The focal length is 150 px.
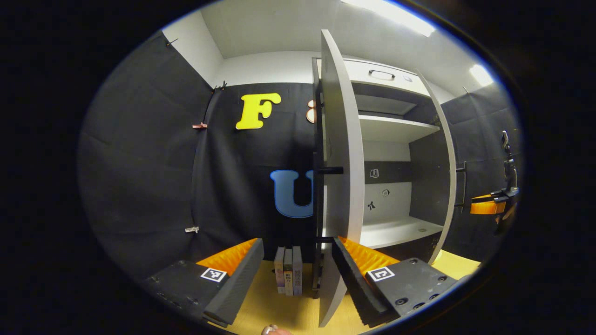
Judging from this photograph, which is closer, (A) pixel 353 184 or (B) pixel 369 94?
(A) pixel 353 184

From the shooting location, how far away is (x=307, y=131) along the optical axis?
0.850 meters

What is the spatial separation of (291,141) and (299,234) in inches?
24.20

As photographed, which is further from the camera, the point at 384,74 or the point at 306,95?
the point at 306,95

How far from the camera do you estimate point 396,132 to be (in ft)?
1.689

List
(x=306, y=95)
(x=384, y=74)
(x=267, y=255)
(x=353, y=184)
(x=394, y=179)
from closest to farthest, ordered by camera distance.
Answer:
1. (x=353, y=184)
2. (x=384, y=74)
3. (x=394, y=179)
4. (x=267, y=255)
5. (x=306, y=95)

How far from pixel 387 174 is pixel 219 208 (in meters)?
0.942

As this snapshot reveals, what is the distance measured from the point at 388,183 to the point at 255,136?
0.777 m

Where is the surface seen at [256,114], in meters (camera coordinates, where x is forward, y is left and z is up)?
(0.845, 0.259, 0.389)

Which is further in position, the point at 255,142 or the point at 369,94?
the point at 255,142

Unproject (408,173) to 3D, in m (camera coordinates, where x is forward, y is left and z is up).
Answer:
(0.628, -0.579, -0.024)

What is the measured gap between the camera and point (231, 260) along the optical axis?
0.305 feet

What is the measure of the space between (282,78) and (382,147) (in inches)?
34.56

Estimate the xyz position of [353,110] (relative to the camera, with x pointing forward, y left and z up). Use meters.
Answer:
(0.148, -0.062, 0.075)

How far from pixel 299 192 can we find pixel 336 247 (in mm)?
688

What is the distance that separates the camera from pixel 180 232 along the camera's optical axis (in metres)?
0.565

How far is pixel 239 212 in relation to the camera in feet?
2.548

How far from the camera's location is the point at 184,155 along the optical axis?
67.1 cm

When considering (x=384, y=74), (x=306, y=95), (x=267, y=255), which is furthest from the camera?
(x=306, y=95)

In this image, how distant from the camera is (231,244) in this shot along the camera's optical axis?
0.748 meters

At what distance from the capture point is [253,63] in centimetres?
94.7

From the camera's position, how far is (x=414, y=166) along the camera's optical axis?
0.605 meters

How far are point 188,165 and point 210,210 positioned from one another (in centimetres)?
32.7
